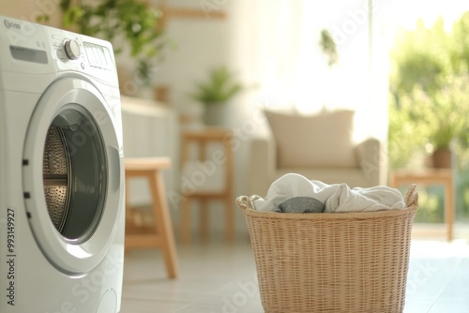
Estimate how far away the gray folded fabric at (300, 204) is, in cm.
193.1
